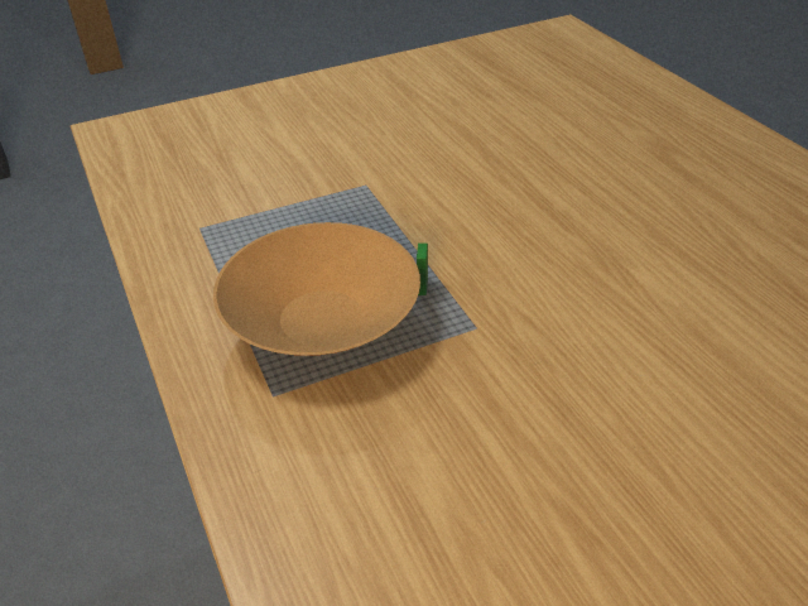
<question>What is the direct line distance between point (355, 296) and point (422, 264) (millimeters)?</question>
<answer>96 millimeters.</answer>
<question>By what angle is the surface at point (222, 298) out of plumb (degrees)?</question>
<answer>46 deg.</answer>
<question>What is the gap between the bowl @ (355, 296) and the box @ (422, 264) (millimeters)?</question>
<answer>6 millimeters.</answer>
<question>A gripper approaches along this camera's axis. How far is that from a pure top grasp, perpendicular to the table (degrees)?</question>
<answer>49 deg.</answer>
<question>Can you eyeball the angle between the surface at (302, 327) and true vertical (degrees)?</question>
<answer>90 deg.</answer>
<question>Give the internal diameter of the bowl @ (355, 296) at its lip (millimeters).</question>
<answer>239 millimeters.</answer>
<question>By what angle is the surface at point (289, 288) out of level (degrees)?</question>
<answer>36 deg.</answer>
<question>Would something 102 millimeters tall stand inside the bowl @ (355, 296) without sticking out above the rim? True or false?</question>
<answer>False.</answer>
